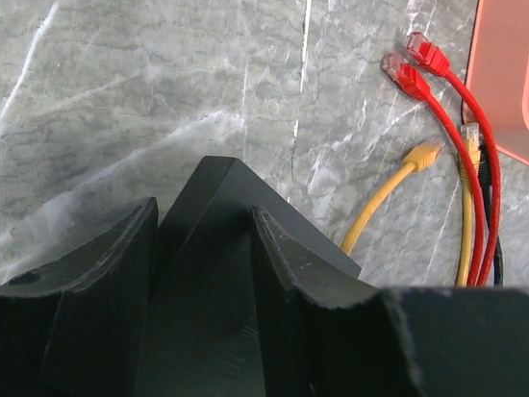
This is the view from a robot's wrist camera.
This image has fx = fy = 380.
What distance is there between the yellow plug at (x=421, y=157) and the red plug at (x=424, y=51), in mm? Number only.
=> 68
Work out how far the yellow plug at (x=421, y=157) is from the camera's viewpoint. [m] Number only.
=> 0.242
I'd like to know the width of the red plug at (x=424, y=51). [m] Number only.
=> 0.017
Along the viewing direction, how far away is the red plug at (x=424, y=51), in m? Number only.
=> 0.241
